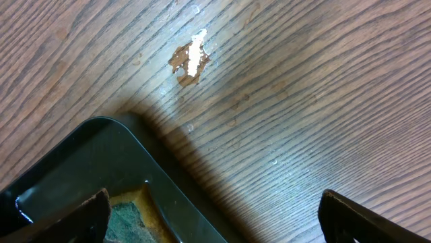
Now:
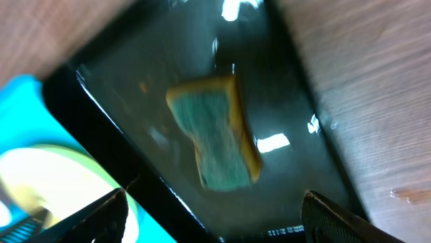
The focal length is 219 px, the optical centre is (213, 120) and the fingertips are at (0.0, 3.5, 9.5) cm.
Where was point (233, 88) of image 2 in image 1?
[142, 199]
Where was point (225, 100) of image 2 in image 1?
[136, 211]
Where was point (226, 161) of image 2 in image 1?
out of view
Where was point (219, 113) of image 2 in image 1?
[133, 223]
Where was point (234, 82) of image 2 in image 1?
[143, 193]
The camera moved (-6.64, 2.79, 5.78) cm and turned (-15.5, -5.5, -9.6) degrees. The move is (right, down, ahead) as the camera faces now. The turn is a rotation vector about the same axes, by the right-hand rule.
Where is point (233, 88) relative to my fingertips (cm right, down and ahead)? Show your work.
Same point in image 1: (142, 199)
Lens distortion: small
Corrected for the turn = (142, 199) rotated by (15.5, 5.5, 9.6) degrees = (161, 126)
Shift in x = 161 - 233 = -72 px
Pixels from centre = 161 - 213 = -52 px
Depth = (focal length * move right - pixels from centre * move ahead) / shift = (219 * (-6.64) - (-52) * 5.78) / (-72) = (-1454.16 - (-300.56)) / (-72) = -1153.6 / (-72) = 16.0 cm
Right of the camera = (x - centre x) * depth / focal length = (233 - 213) * 16.0 / 219 = 1.5 cm
Down from the camera = (y - centre y) * depth / focal length = (88 - 120) * 16.0 / 219 = -2.3 cm
Offset = (right, down, depth) - fingertips = (1.5, -2.3, 16.0) - (0.0, 3.5, 9.5) = (1.5, -5.8, 6.5) cm
Between the fingers? no
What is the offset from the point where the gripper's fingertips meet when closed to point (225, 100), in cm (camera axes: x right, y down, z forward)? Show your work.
Same point in image 1: (136, 211)
Lens distortion: small
Corrected for the turn = (136, 211) rotated by (15.5, 5.5, 9.6) degrees = (155, 135)
Shift in x = 155 - 225 = -70 px
Pixels from centre = 155 - 213 = -58 px
Depth = (focal length * move right - pixels from centre * move ahead) / shift = (219 * (-6.64) - (-58) * 5.78) / (-70) = (-1454.16 - (-335.24)) / (-70) = -1118.92 / (-70) = 16.0 cm
Right of the camera = (x - centre x) * depth / focal length = (225 - 213) * 16.0 / 219 = 0.9 cm
Down from the camera = (y - centre y) * depth / focal length = (100 - 120) * 16.0 / 219 = -1.5 cm
Offset = (right, down, depth) - fingertips = (0.9, -1.5, 16.0) - (0.0, 3.5, 9.5) = (0.9, -5.0, 6.5) cm
Between the fingers? no
